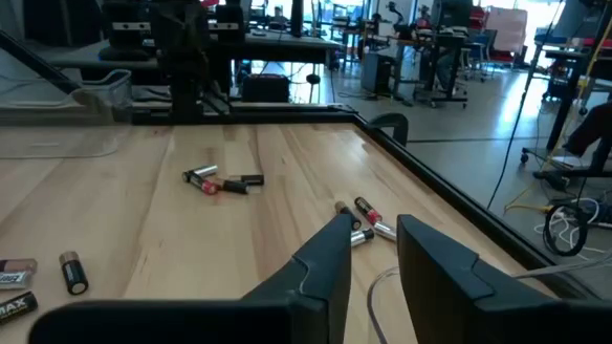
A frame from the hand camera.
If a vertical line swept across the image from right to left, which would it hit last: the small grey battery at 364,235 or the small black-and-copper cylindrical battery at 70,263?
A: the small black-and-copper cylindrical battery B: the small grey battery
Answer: A
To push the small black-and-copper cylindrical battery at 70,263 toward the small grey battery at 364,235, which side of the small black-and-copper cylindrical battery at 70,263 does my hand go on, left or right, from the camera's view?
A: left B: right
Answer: A
